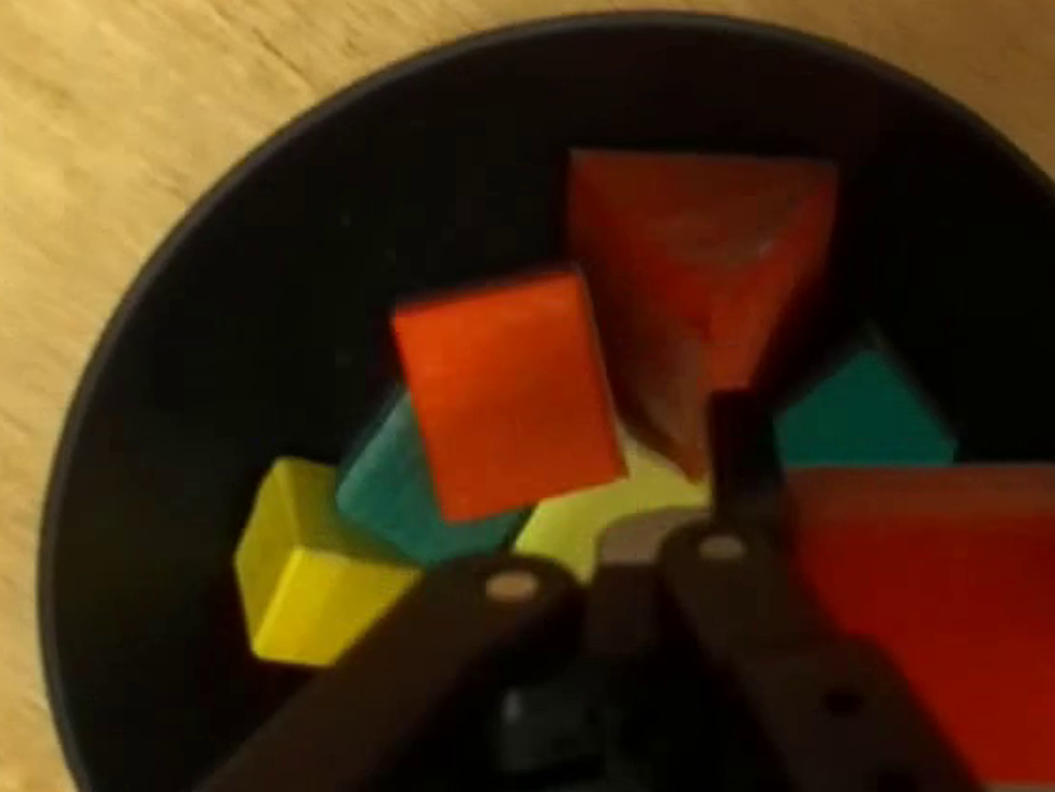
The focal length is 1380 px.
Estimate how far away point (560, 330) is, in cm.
20.2
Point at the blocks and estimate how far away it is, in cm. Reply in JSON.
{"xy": [507, 398], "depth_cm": 20.3}
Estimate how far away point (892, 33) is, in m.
0.260
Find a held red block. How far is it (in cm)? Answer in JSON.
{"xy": [973, 627], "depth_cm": 15.1}
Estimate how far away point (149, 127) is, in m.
0.243
